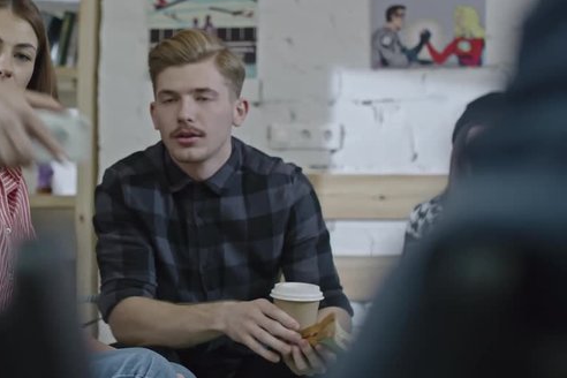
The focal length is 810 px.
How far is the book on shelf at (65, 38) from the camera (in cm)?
249.8
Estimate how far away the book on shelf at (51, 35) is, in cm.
250.8
